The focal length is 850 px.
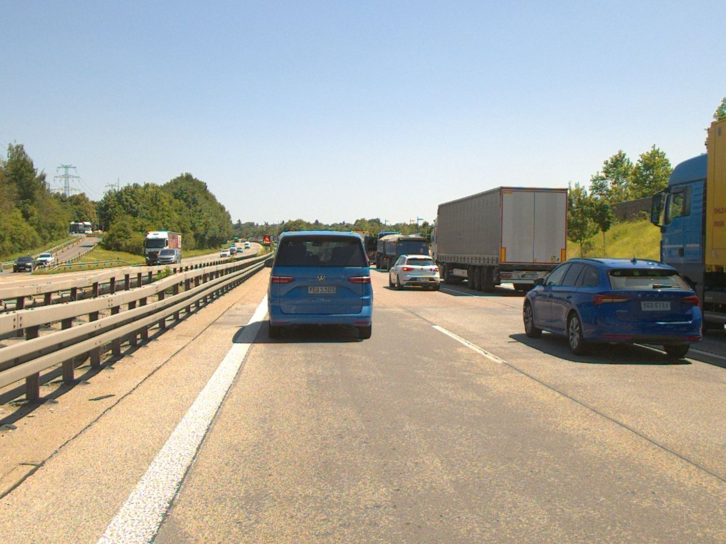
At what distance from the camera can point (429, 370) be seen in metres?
11.1

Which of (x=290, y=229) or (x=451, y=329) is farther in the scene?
(x=451, y=329)

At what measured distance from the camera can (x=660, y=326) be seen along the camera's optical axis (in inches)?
472

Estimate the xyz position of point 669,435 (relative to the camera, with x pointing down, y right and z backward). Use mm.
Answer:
(1319, 2586, -7276)

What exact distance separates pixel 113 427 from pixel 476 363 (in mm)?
5847

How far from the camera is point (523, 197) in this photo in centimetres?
3200

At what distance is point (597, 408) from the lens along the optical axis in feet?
28.2

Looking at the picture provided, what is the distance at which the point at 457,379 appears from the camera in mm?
10305

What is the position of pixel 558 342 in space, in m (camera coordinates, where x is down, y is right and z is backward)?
(1.16, 3.36, -14.73)

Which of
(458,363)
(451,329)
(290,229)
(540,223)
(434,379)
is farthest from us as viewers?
(540,223)

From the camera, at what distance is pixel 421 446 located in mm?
6767

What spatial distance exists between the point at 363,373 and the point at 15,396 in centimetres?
417

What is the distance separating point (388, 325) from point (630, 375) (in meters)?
7.49

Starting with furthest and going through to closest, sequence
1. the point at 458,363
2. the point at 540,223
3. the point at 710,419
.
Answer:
the point at 540,223, the point at 458,363, the point at 710,419

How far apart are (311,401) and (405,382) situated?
1736mm

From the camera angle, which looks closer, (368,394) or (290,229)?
(368,394)

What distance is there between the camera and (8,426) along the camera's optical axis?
736 cm

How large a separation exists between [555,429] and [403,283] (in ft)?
89.5

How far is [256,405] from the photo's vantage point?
844 cm

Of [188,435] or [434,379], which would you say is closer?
[188,435]

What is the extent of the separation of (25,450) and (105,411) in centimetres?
173

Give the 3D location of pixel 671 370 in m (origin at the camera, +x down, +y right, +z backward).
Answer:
(1.24, 4.07, -11.39)

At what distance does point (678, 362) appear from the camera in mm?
12229
